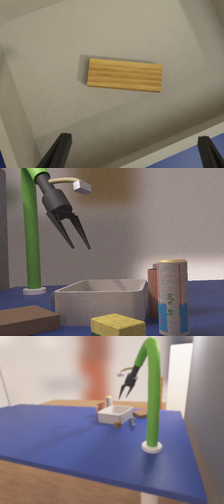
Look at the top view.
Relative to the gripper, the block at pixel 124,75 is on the left.
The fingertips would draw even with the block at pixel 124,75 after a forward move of 15 cm.
